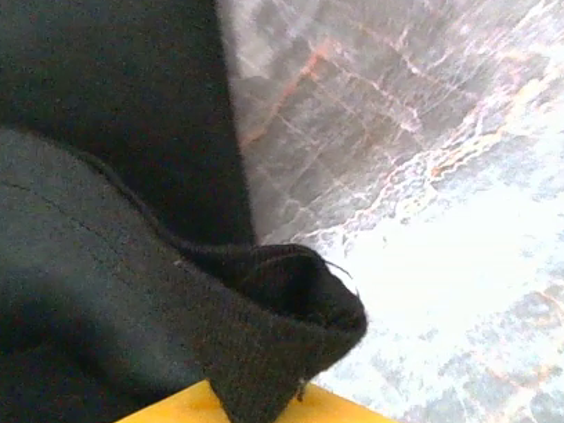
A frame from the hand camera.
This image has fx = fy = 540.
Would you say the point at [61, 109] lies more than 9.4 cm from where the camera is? yes
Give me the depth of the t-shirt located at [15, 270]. around 14.9 cm
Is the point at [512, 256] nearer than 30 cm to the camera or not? yes
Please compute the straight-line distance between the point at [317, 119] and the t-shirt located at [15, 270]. around 9.5 cm
